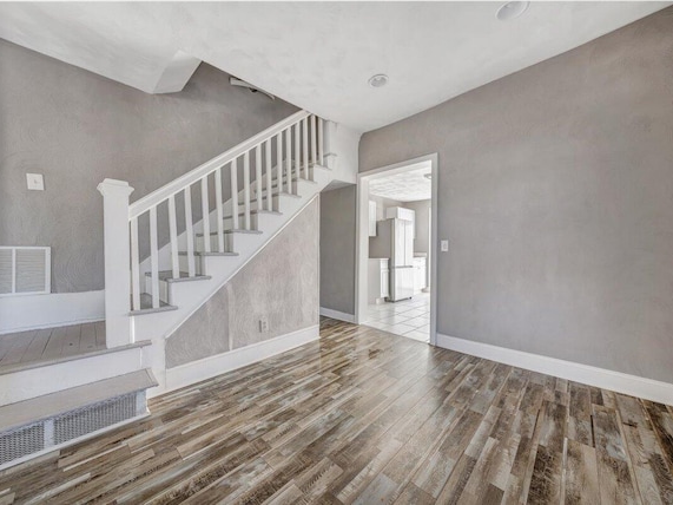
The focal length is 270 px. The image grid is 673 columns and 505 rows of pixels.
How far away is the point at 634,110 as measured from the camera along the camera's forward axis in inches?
79.3

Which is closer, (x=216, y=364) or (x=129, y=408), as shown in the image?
(x=129, y=408)

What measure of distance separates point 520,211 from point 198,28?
9.72 ft

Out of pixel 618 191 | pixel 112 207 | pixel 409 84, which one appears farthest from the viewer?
pixel 409 84

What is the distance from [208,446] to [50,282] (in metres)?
1.93

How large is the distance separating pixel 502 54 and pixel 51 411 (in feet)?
12.6

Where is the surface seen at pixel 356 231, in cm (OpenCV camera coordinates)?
(28, -29, 381)

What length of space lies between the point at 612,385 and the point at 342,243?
3.02m

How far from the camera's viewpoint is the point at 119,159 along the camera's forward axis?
2.46m

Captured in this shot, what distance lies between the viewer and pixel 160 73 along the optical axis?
2353 mm

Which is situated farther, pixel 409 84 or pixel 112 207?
pixel 409 84

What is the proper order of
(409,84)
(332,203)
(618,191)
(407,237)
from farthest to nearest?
(407,237) → (332,203) → (409,84) → (618,191)

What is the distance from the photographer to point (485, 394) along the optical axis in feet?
6.66

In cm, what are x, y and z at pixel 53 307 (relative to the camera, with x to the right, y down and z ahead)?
(-230, 44, 215)

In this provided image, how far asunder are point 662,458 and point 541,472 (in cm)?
69

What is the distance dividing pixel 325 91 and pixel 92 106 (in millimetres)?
2085

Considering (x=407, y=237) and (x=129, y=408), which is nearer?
(x=129, y=408)

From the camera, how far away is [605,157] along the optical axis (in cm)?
211

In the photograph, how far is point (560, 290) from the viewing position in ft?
7.55

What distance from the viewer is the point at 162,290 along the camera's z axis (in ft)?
7.12

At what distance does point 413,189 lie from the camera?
6.11 metres

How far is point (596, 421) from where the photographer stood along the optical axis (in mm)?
1728

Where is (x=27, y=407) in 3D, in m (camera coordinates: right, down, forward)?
(-1.62, 0.81, 1.39)
